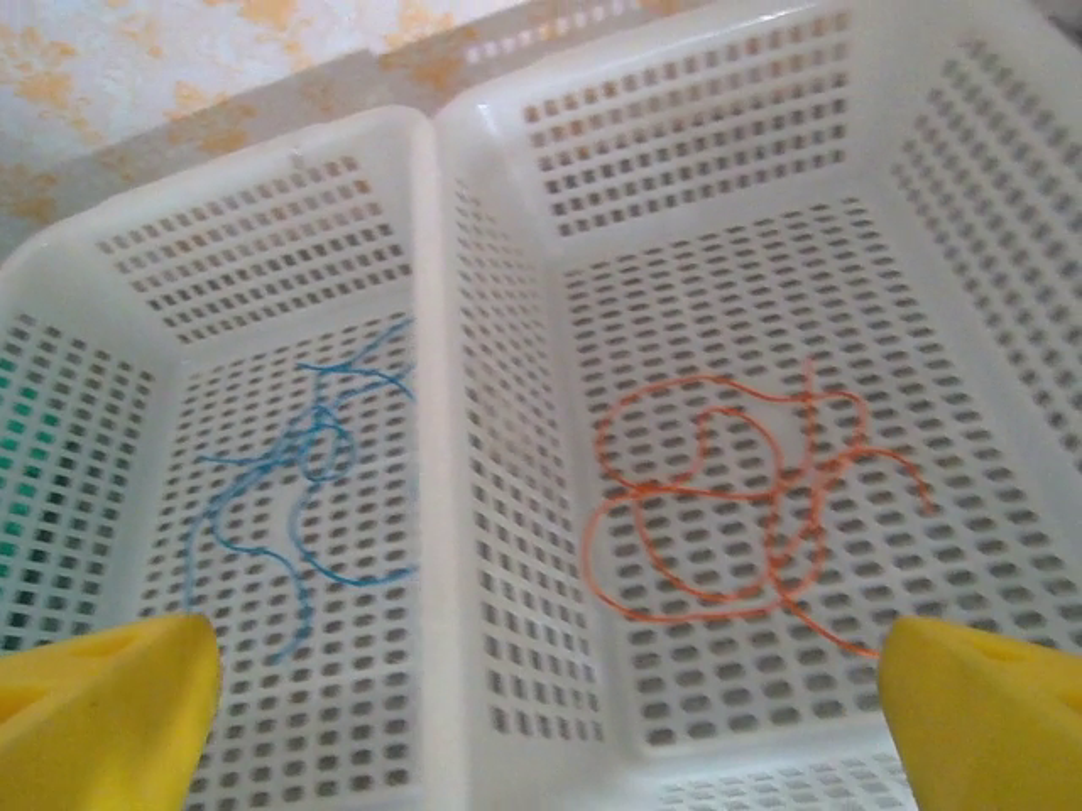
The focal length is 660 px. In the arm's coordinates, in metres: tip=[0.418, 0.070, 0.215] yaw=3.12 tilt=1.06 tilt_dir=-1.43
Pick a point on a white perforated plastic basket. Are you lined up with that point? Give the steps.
White perforated plastic basket: at (734, 186)
Where the gripper would land if it went straight down: (689, 764)
Error right in the image ≈ 0.061 m
Error up in the image ≈ 0.288 m
Image right, in the arm's axes = (cos(yaw), sin(yaw)) = (cos(3.12), sin(3.12)) = (-1.000, 0.022)
Image up, in the arm's axes = (-sin(yaw), cos(yaw)) = (-0.022, -1.000)
Move = error right · image right + error up · image up = 0.061 · (-1.000, 0.022) + 0.288 · (-0.022, -1.000) = (-0.067, -0.287) m
Goal = tip + move = (0.418, 0.070) + (-0.067, -0.287) = (0.351, -0.217) m
Distance to move = √((-0.067)² + (-0.287)²) = 0.295 m
Lined up (within 0.02 m)? 0.295 ≥ 0.02, so no
